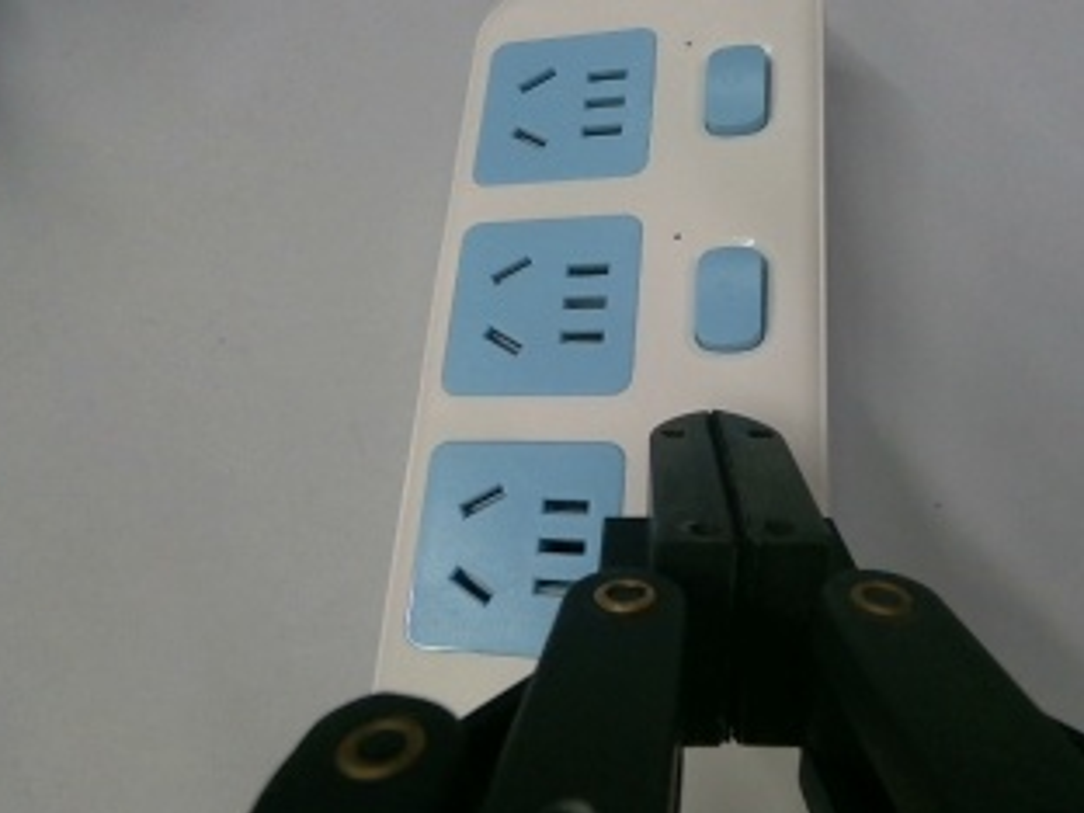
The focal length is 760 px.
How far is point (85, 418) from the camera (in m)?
0.186
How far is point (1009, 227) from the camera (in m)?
0.150
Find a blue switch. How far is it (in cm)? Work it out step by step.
Location: (738, 74)
Opposite edges: (707, 90), (769, 90)
Size in the image = 769 - 707 = 62 px
Actual size ~ 1.1 cm
Distance from the camera = focal length * actual size / size in the image = 760 * 1.1 / 62 = 13.5 cm
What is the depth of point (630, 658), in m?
0.061
